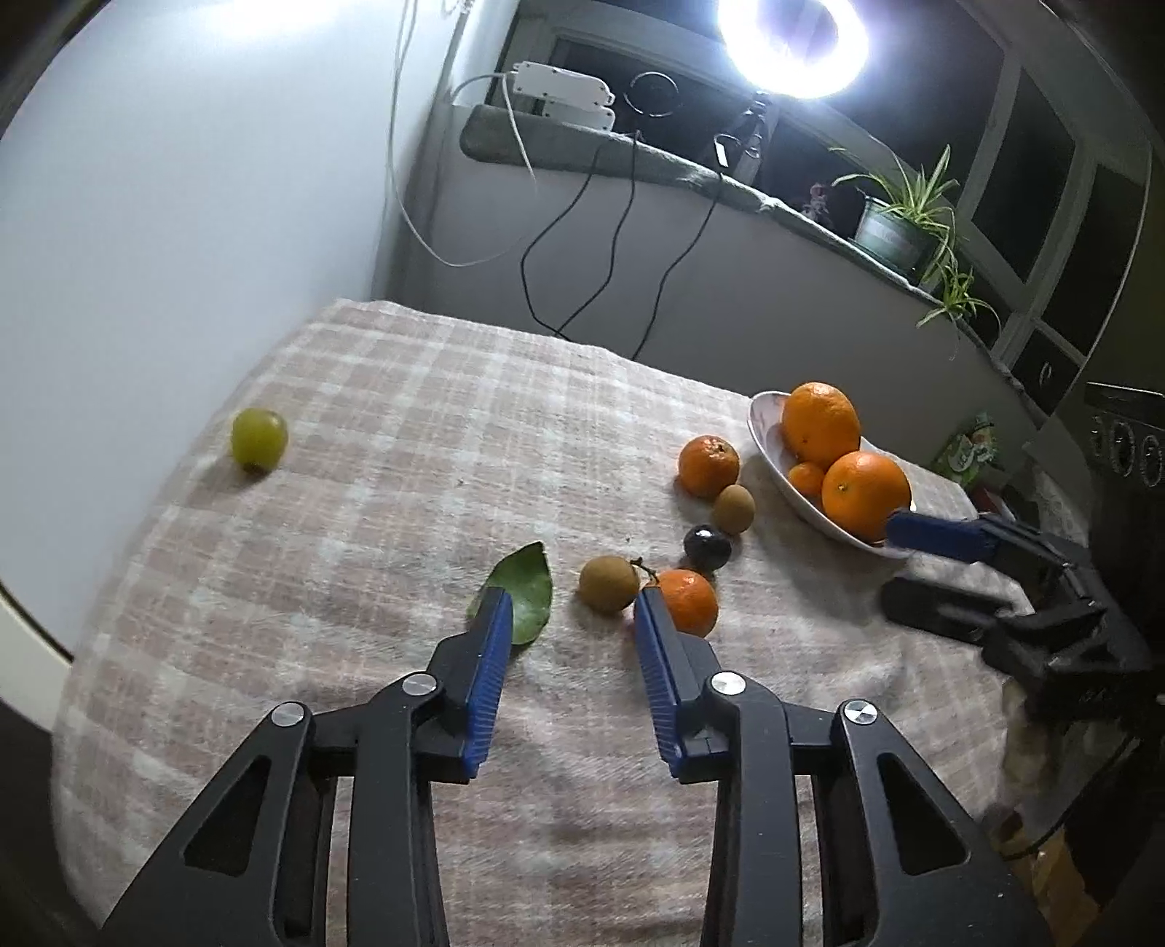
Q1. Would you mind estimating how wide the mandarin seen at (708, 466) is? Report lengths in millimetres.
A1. 42 millimetres

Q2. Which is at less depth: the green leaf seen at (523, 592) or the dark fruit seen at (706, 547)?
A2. the green leaf

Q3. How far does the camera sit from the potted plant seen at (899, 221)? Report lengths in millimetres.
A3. 527 millimetres

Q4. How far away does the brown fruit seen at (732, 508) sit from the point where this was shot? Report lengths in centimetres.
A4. 25 centimetres

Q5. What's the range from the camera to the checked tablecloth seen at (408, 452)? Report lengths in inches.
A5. 9 inches

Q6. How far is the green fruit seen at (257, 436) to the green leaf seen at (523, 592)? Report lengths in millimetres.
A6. 153 millimetres

